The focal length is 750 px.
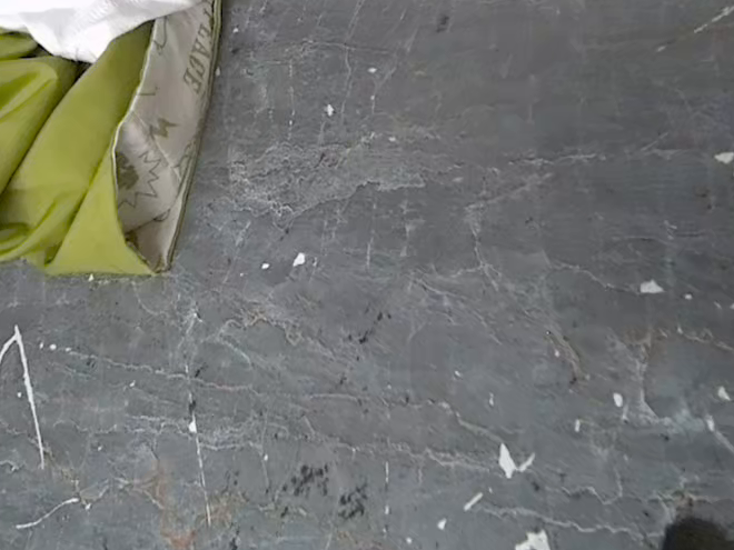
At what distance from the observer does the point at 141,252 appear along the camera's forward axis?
0.35m

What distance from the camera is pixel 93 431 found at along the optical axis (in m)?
0.34

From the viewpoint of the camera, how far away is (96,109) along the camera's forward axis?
330mm

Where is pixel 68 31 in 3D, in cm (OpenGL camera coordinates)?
(-14.2, 10.7, -32.8)

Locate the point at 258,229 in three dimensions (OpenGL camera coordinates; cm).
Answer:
(-5.1, 2.1, -34.1)

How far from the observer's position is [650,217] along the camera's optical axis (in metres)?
0.29

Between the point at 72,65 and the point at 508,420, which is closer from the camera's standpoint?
the point at 508,420

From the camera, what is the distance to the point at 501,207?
1.004 ft

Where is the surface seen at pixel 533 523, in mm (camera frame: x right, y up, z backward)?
(53, -74, -273)

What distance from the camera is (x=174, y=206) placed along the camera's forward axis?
36.0 centimetres

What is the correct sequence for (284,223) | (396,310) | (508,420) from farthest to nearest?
1. (284,223)
2. (396,310)
3. (508,420)

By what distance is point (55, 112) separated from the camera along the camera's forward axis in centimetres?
33.1

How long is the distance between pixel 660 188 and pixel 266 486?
0.598 feet

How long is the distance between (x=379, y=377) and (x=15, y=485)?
0.573 ft

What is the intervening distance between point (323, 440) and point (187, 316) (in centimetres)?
8.4

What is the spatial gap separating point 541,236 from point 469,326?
43 millimetres

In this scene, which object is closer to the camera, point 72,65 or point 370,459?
point 370,459

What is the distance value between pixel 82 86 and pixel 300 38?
0.11 meters

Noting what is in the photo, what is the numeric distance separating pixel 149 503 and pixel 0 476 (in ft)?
0.27

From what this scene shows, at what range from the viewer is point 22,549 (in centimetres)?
33.3

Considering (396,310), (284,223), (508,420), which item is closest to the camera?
(508,420)

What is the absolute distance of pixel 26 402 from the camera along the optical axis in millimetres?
355

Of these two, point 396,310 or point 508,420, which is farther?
point 396,310
